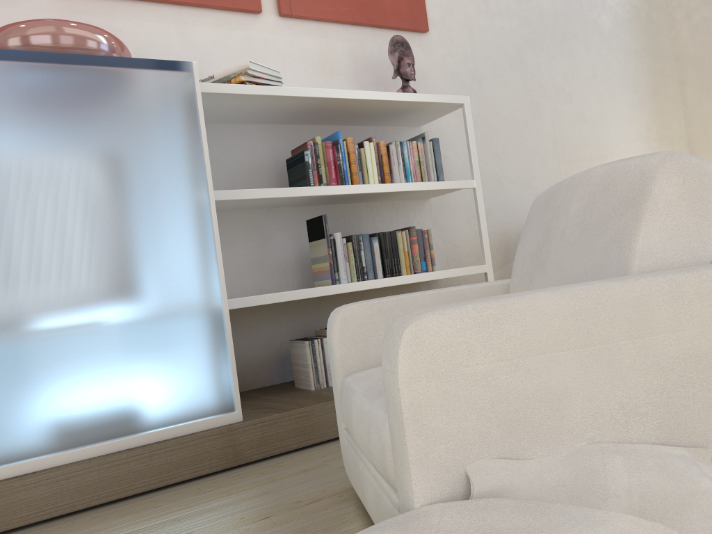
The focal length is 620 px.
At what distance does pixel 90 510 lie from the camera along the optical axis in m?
2.04

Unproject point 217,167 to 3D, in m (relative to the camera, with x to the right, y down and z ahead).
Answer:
(-0.69, -0.50, 3.10)

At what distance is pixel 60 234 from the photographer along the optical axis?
2.09 m

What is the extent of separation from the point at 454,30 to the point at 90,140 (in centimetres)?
263

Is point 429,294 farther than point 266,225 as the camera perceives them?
No

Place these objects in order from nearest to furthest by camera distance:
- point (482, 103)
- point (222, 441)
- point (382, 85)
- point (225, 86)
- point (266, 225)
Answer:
1. point (222, 441)
2. point (225, 86)
3. point (266, 225)
4. point (382, 85)
5. point (482, 103)

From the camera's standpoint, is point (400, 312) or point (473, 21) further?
point (473, 21)

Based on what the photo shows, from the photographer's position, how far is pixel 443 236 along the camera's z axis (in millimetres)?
3792

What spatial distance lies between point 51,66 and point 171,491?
152 centimetres

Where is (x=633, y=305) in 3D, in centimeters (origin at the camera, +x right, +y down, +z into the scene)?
(52, 7, 117)

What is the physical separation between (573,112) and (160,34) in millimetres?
2951

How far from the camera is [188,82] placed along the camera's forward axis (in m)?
2.36

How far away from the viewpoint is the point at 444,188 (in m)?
3.24

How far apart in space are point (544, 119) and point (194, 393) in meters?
3.19

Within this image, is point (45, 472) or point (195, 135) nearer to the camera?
point (45, 472)

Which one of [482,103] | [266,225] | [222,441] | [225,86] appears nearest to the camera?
[222,441]

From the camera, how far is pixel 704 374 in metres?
1.19

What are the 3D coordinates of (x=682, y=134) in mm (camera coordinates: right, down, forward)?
(2742, -1113, 5179)

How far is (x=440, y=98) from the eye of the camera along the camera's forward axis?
3.28 m

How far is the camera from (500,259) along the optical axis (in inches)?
158

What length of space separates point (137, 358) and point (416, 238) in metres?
1.56

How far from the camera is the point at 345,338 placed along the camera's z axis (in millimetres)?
1853

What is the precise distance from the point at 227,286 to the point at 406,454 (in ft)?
6.98
